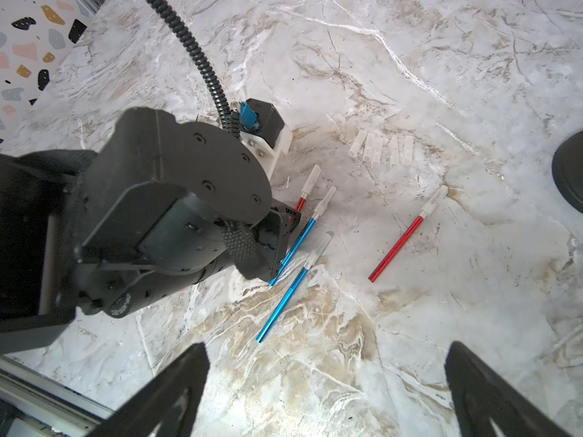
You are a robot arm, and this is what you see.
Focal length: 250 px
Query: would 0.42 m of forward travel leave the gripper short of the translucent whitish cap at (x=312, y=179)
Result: no
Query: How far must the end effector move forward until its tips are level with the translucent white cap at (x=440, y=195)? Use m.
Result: The remaining forward travel before the fingers are even with the translucent white cap at (x=440, y=195) is 0.216 m.
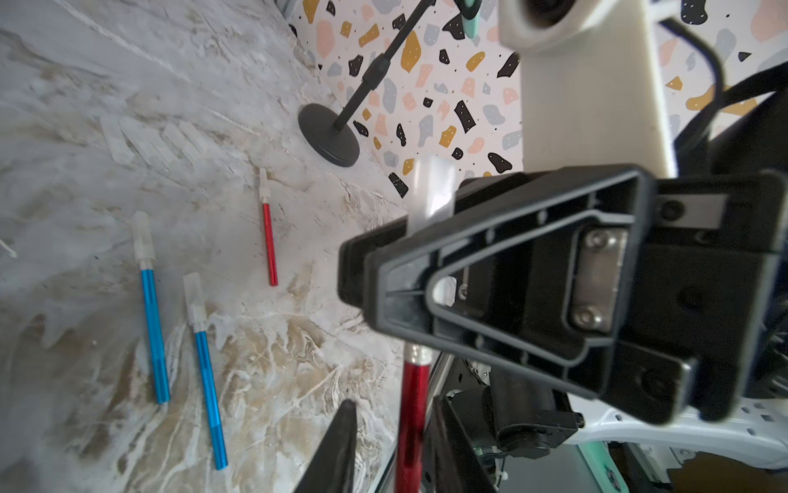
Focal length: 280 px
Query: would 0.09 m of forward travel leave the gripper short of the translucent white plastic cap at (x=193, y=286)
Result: yes
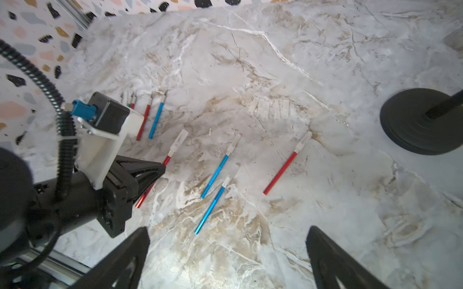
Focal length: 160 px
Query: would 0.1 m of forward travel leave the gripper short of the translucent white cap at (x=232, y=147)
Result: yes
